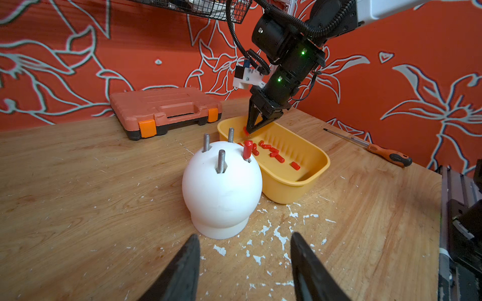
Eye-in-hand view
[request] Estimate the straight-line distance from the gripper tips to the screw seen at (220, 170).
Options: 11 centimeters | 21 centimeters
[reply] 11 centimeters
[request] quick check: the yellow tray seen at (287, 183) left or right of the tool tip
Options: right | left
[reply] right
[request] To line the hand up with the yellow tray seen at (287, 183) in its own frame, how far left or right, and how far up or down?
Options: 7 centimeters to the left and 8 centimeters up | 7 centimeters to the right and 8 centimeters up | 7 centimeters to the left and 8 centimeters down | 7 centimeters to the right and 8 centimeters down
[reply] 7 centimeters to the right and 8 centimeters down
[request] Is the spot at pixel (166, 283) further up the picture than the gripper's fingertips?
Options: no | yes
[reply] no
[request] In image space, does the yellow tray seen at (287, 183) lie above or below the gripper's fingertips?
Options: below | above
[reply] above
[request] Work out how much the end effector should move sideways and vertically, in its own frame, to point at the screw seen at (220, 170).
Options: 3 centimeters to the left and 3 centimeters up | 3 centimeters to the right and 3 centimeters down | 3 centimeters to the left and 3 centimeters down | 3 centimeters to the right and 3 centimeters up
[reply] 3 centimeters to the left and 3 centimeters down
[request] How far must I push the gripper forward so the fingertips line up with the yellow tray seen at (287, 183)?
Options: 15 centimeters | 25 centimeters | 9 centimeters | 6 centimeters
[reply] 15 centimeters
